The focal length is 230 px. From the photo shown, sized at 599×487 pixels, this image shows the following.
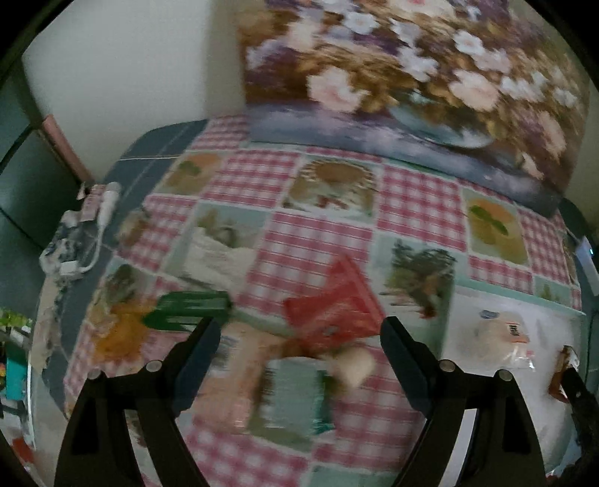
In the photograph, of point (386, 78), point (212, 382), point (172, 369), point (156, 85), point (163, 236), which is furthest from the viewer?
point (156, 85)

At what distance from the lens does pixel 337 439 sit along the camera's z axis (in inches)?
6.10

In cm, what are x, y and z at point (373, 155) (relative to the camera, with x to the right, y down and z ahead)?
(11.6, -15.6, 31.7)

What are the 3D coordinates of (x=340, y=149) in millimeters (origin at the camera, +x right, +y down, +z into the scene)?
(67, -170, 332)

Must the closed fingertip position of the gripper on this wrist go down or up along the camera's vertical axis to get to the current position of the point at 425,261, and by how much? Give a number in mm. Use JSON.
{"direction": "up", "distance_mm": 29}

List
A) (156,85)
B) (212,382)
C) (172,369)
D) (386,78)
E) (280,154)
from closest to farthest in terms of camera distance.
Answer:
(172,369) → (212,382) → (386,78) → (280,154) → (156,85)

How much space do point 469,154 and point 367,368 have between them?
1.062 feet

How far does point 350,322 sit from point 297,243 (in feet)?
0.40

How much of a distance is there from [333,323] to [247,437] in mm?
140

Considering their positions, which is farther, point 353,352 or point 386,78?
point 386,78

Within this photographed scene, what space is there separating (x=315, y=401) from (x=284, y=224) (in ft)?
0.64

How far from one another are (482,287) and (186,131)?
632 millimetres

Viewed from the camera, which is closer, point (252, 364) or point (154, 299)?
point (252, 364)

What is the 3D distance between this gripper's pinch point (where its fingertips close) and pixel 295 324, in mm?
55

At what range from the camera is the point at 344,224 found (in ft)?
0.85

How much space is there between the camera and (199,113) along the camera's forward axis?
0.46 metres

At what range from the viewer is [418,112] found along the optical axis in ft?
0.79

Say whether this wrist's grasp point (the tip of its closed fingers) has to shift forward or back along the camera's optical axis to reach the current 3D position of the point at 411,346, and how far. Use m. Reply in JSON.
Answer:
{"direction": "back", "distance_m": 0.050}

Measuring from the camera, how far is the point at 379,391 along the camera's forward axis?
6.78 inches

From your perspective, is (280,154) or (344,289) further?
(280,154)

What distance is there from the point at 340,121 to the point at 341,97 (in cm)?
4.0

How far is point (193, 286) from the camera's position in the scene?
24.7cm

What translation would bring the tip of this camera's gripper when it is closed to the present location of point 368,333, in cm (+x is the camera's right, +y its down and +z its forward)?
(5.2, 2.2, 2.7)

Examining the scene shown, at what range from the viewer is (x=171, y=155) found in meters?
0.40

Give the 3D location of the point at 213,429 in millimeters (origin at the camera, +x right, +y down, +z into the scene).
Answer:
(-83, 170, 167)

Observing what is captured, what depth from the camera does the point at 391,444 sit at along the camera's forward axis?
14.4 centimetres

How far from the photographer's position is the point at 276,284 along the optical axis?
0.775 ft
